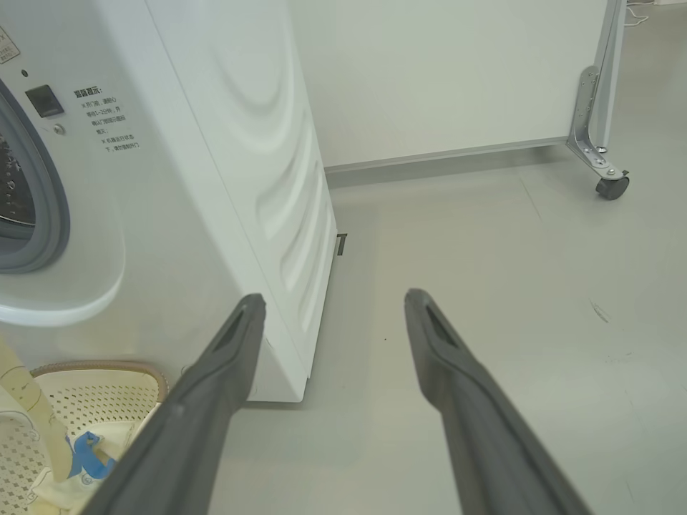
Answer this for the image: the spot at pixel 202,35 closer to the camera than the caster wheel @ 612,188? yes
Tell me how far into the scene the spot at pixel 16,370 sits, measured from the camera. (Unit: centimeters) 26.4 centimeters
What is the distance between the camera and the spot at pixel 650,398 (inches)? 17.6 inches
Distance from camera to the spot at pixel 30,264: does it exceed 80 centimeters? no
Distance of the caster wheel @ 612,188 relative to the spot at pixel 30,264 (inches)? 39.1 inches
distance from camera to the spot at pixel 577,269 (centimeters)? 62.7 centimeters
